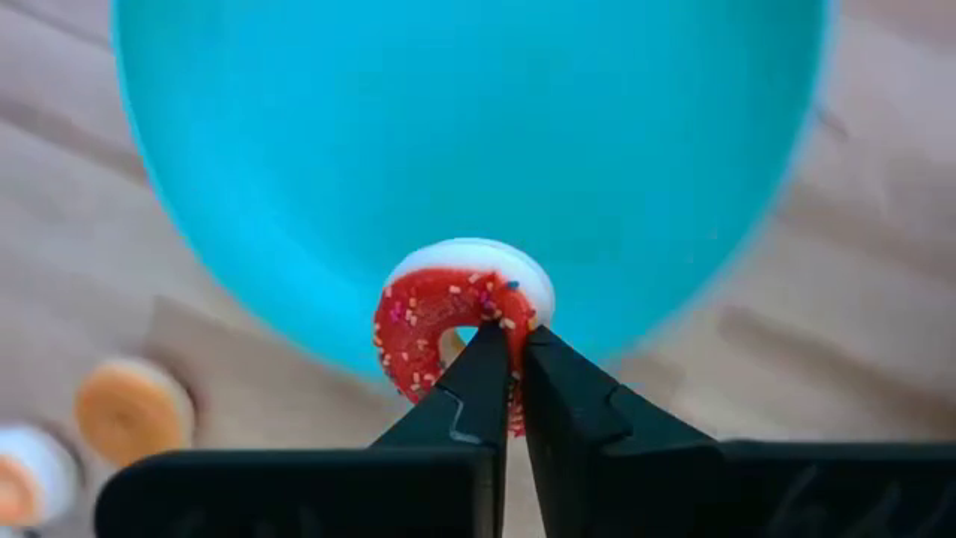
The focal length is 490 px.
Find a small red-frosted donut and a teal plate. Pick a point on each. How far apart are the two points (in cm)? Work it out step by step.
Small red-frosted donut: at (466, 283), depth ≈ 10.1 cm
Teal plate: at (363, 129), depth ≈ 16.1 cm
Offset in the image plane ≈ 6.0 cm
Depth offset = 16.1 − 10.1 = 6.0 cm
Straight-line distance = √(offset in the image plane² + depth offset²) = √(6.0² + 6.0²) = 8.5 cm
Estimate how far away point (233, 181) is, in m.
0.169
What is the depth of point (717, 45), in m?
0.138
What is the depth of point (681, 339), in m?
0.161
